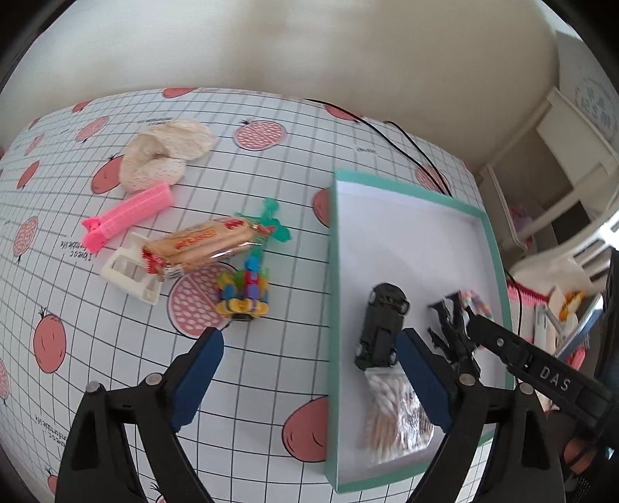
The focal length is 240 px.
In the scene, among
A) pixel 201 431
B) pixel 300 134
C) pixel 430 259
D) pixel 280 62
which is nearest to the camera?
pixel 201 431

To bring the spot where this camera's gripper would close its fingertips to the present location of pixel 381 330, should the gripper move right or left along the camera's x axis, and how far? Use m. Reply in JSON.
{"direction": "right", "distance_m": 0.056}

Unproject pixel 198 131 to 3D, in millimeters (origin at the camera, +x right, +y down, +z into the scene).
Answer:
(-117, -143, 203)

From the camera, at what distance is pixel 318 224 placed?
0.226 meters

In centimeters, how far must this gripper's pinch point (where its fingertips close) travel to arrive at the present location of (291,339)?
5.7

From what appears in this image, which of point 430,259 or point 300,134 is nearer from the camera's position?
point 430,259

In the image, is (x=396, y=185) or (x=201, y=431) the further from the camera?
(x=396, y=185)

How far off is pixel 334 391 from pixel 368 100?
1.478 ft

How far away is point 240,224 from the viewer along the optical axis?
0.162 meters

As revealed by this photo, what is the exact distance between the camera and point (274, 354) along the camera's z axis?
0.569 feet

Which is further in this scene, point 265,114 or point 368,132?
point 368,132

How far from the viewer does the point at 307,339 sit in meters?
0.183

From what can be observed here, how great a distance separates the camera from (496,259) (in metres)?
0.233

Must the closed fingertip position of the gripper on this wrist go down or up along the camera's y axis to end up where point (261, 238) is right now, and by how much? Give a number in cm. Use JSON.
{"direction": "up", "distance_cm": 5.5}

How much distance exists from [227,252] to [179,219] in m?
0.084

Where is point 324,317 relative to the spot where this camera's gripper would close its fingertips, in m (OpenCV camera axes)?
(0.013, 0.008, 0.062)

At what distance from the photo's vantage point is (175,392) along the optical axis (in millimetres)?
62

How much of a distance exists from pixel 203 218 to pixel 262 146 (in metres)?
0.117

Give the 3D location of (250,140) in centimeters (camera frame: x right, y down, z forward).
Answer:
(-7.0, -15.1, 25.2)

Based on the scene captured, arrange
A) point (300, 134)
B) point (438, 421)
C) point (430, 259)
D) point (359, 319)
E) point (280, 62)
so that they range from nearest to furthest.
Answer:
point (438, 421)
point (359, 319)
point (430, 259)
point (300, 134)
point (280, 62)

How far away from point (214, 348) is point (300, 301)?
0.104 m

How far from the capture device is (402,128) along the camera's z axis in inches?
15.25

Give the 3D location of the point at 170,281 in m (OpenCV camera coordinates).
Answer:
(-0.116, 0.013, 0.175)

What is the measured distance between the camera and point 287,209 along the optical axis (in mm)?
225

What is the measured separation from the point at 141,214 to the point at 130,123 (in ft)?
0.696

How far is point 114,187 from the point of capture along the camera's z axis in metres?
0.193

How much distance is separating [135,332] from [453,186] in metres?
0.439
